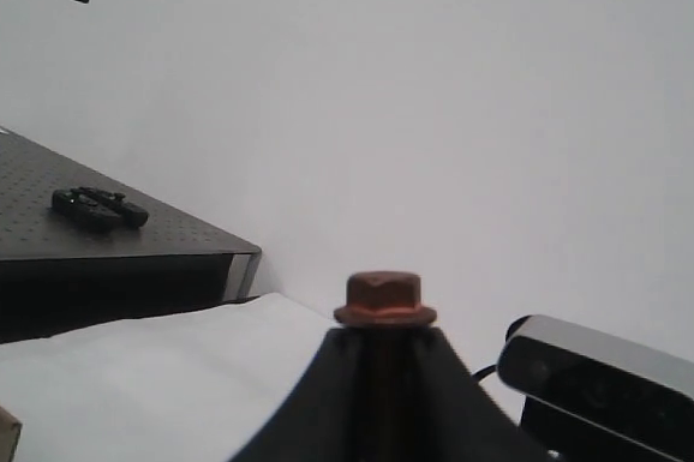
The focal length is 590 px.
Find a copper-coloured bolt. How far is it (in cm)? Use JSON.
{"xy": [382, 299], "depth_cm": 11.2}
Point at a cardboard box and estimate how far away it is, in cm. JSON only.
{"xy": [6, 429], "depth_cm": 32.1}
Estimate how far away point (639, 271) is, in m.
0.688
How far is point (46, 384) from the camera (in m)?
0.461
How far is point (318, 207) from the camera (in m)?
0.861
